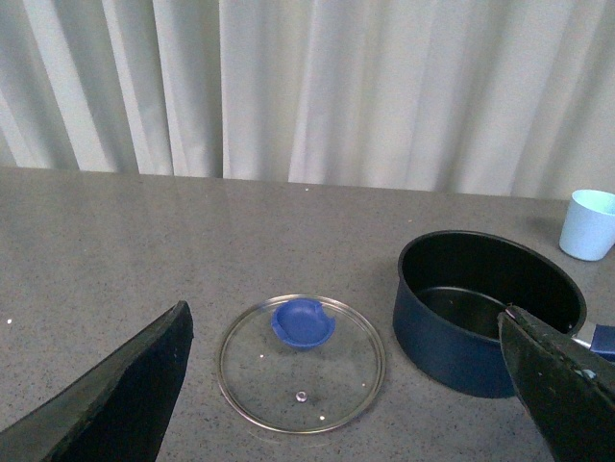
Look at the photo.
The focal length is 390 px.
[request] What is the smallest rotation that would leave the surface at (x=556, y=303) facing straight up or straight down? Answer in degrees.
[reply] 84°
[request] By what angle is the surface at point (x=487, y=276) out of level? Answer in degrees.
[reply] 87°
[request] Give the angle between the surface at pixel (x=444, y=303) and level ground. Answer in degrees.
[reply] 3°
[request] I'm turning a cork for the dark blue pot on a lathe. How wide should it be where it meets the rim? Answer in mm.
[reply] 153 mm
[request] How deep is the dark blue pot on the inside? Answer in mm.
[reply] 83 mm
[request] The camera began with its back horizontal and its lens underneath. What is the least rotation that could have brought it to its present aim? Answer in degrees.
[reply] 59°
